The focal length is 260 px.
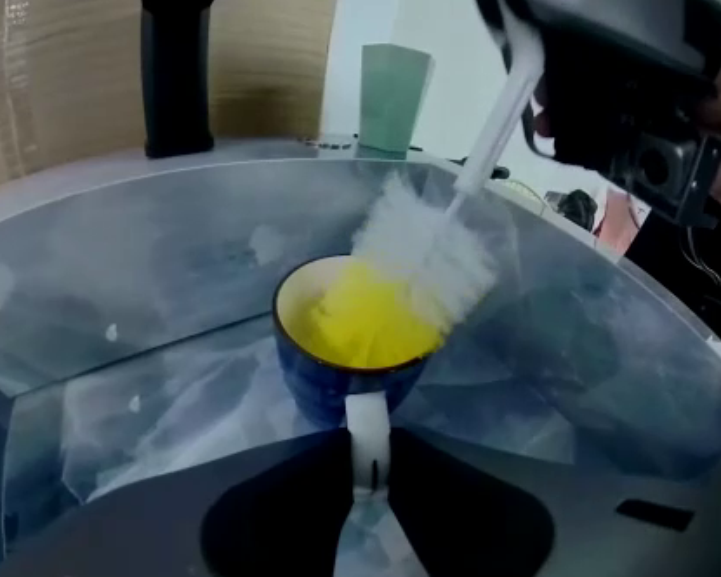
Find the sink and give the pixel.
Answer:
(73,306)

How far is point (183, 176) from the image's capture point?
13.0 centimetres

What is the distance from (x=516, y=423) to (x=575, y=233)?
0.154 m

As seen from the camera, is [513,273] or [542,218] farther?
[513,273]

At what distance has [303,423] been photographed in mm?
165

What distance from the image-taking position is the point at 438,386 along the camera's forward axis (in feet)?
0.655

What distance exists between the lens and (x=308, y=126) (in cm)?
27.8

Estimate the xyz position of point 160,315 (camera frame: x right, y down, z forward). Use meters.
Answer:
(-0.153, 0.020, 0.172)

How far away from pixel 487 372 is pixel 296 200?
216 mm

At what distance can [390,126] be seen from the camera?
0.227 m

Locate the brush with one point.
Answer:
(424, 256)

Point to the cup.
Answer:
[315,386]

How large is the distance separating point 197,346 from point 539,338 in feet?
0.940

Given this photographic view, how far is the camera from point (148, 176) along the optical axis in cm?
11.8

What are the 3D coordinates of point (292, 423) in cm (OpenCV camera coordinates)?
(-4.7, 9.2, 16.4)

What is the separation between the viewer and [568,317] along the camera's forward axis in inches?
6.55

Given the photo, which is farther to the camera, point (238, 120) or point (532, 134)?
point (238, 120)

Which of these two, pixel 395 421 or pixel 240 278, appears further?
pixel 240 278

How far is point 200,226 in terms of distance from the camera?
0.154 meters

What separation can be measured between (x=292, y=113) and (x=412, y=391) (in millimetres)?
308
